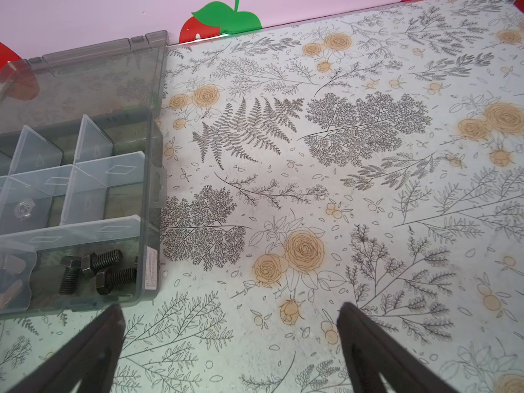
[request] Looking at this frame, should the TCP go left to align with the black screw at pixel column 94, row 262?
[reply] yes
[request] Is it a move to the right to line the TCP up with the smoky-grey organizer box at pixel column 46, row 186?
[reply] no
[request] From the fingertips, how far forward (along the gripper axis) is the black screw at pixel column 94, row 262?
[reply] 10.7cm
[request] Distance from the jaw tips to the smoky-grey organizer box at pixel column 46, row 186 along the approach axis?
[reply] 17.3cm
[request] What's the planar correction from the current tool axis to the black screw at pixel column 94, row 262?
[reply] 13.5cm left, 7.3cm down
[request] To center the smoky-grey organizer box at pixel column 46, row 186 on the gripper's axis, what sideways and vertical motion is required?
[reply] 21.3cm left, 2.5cm down
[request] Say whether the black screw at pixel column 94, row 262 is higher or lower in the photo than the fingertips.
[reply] higher
